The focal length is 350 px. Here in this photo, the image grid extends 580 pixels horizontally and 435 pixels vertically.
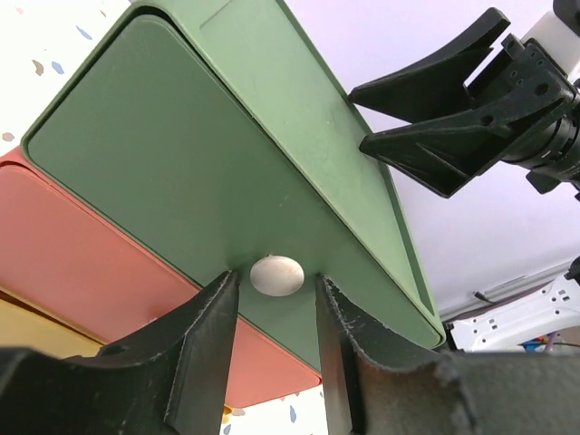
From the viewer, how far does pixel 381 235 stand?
7.32 inches

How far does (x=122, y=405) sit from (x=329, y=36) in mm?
655

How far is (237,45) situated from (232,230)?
0.069 metres

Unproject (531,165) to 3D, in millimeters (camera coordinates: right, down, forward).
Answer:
(192, -45, 284)

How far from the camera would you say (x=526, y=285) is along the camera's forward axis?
85.2cm

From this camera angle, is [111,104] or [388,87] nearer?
[111,104]

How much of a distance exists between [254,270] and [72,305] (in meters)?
0.094

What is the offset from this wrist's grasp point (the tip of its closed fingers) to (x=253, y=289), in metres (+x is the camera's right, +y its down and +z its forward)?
(-0.010, 0.005, 0.002)

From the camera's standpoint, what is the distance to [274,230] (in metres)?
0.128

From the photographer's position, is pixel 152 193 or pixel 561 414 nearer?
pixel 561 414

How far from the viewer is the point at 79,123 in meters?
0.105

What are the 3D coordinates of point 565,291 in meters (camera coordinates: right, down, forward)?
(0.387, 0.102, 0.501)

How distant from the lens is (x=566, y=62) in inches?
9.30

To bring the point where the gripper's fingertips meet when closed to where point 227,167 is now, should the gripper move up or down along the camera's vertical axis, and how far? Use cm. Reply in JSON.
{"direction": "up", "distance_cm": 4.1}

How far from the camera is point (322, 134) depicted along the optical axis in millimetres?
179

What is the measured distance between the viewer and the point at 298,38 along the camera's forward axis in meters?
0.253

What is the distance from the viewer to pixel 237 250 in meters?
0.136

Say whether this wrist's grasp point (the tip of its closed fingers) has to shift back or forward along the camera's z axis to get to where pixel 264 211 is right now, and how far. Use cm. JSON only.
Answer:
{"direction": "back", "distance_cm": 2.5}

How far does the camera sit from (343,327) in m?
0.087

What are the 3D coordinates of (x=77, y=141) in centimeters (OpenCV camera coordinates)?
(-6.8, -2.5, 10.9)

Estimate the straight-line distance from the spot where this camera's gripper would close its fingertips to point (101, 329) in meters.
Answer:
0.098

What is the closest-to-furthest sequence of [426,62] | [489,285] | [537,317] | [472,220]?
[426,62], [537,317], [472,220], [489,285]

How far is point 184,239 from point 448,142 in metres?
0.194

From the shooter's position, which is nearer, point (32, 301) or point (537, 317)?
point (32, 301)

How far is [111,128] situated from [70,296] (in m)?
0.095

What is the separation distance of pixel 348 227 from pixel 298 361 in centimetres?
9.9

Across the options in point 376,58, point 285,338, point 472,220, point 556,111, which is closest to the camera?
point 285,338
